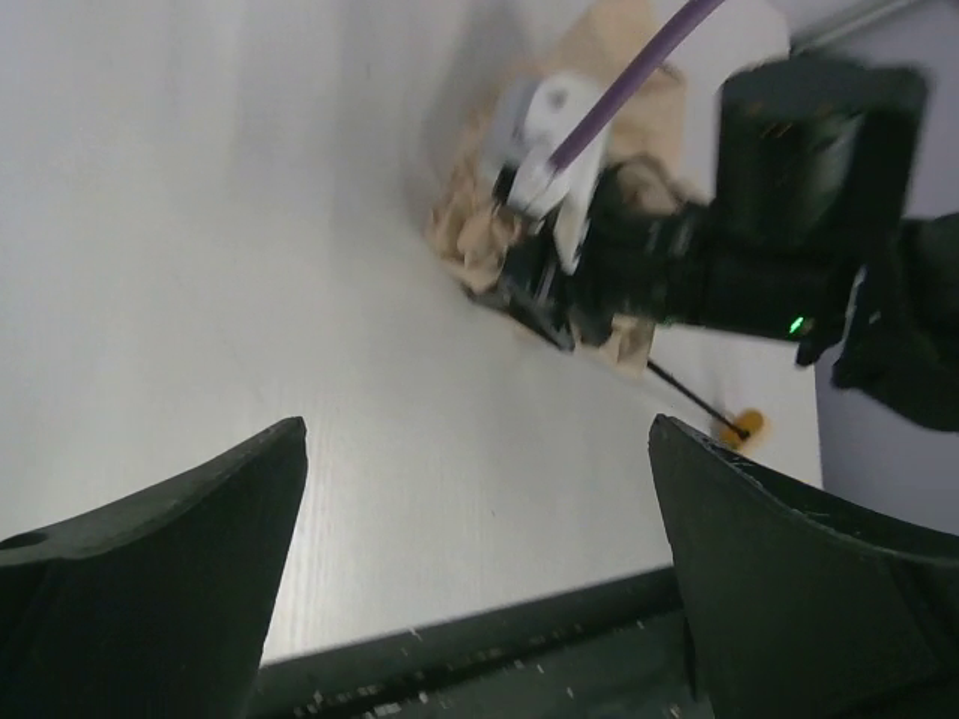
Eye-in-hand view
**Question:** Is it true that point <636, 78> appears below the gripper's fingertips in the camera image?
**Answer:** No.

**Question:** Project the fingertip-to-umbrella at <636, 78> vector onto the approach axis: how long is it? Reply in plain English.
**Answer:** It's 11 centimeters.

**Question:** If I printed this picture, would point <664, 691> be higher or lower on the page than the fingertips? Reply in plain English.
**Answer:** Point <664, 691> is lower in the picture.

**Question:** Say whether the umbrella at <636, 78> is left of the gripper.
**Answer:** No.

